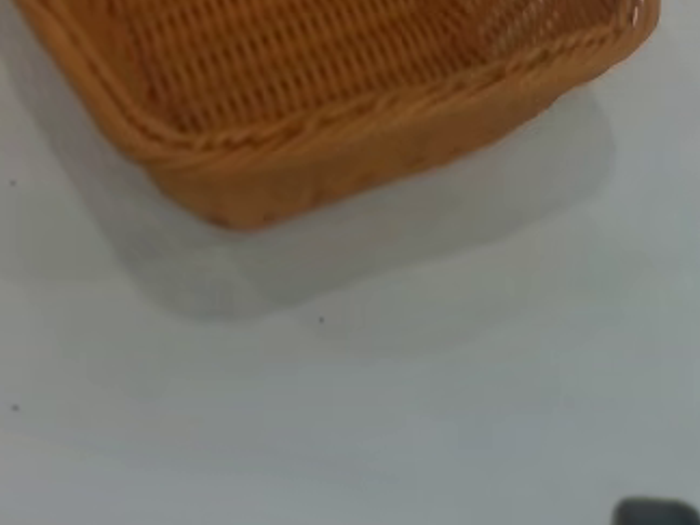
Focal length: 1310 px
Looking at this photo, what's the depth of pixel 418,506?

roughly 44.6 centimetres

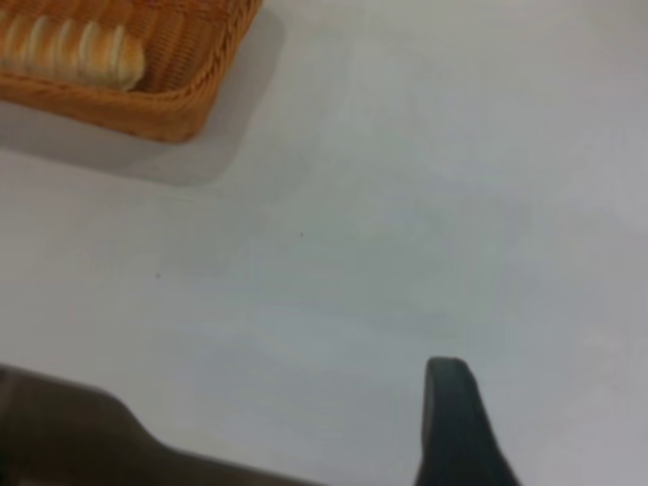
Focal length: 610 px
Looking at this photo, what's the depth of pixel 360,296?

roughly 45.1 centimetres

